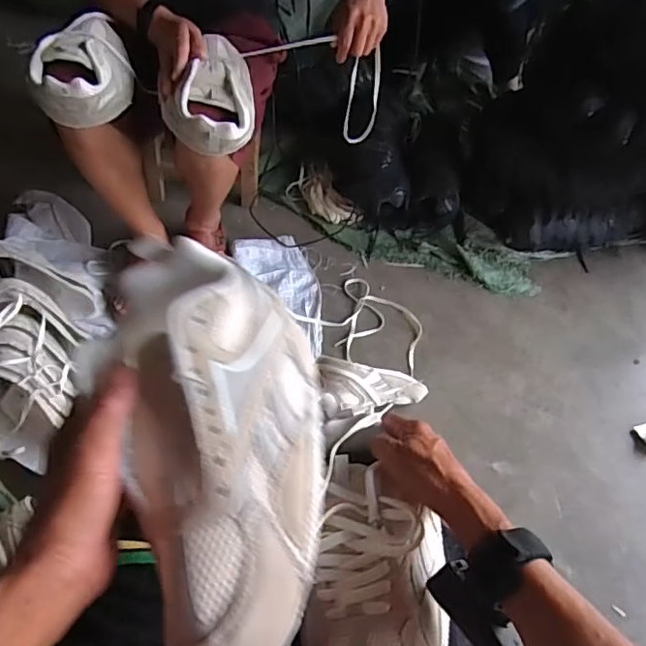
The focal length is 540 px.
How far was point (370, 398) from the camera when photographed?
1.08m

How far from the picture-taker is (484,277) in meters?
1.50

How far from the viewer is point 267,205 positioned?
1644 mm

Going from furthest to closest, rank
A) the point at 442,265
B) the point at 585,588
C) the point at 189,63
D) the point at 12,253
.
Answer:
the point at 442,265 → the point at 12,253 → the point at 585,588 → the point at 189,63

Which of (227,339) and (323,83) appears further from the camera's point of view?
(323,83)

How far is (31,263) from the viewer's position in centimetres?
128.1

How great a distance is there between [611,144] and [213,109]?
101.5cm

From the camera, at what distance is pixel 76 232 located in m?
1.53

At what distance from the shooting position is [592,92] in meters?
1.23

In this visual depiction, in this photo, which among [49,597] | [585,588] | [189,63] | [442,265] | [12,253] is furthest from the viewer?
[442,265]

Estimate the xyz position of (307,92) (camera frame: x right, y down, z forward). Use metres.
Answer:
(-0.047, -0.700, 1.675)

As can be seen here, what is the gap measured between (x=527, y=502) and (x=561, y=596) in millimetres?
845

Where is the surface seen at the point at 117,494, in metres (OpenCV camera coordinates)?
(-0.107, 0.089, 0.279)

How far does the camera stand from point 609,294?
1.54m

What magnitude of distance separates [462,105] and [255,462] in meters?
1.85

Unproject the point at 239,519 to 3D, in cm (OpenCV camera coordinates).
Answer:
(-4.3, 10.1, 27.5)

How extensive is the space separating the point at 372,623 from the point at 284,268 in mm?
1122

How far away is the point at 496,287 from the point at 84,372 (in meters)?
1.35

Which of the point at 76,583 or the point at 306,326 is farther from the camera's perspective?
the point at 306,326

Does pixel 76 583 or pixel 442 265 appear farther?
pixel 442 265

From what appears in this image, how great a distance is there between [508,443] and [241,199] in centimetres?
98.2

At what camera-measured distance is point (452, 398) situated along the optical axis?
1239 mm

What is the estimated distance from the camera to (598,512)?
1127 millimetres
